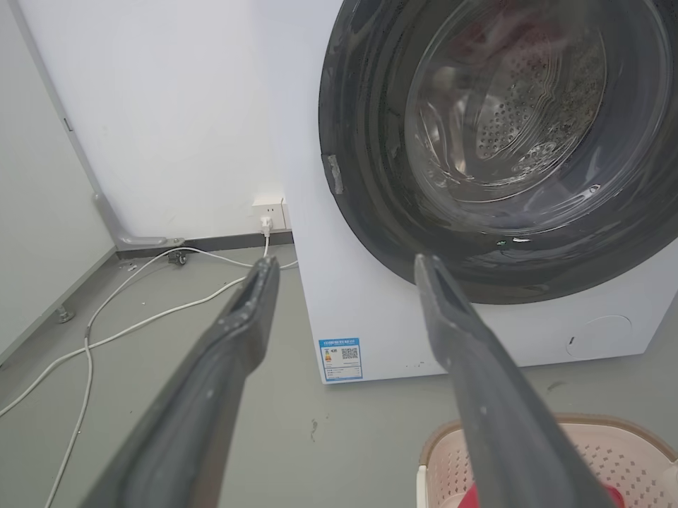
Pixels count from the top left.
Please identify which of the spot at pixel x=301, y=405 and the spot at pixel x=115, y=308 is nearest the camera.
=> The closer one is the spot at pixel x=301, y=405.
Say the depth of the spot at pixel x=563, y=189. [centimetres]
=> About 45.6 cm.
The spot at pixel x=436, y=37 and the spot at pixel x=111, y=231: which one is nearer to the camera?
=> The spot at pixel x=436, y=37 is closer.
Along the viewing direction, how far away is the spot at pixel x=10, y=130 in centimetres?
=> That's 85.6 cm.
